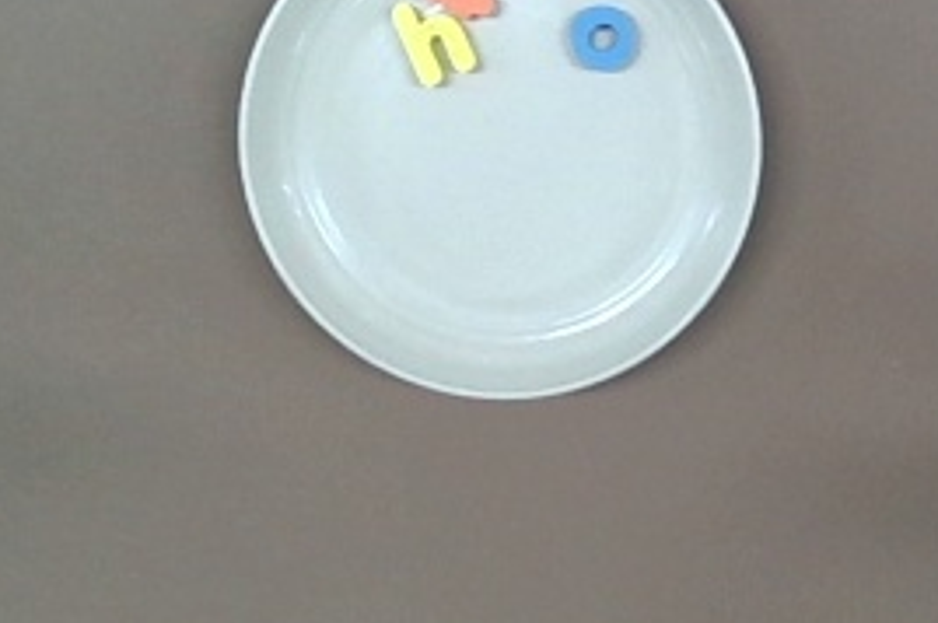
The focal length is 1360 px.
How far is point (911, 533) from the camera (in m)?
0.57
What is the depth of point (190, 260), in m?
0.55
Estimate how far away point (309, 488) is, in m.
0.57
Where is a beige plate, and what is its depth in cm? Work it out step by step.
Position in the image: (505, 243)
Endpoints: (239, 141), (764, 141)
Apparent size = 764 − 239 = 525 px
Actual size ≈ 20.0 cm
Depth = focal length × actual size / apparent size = 1360 × 20.0 / 525 = 51.8 cm
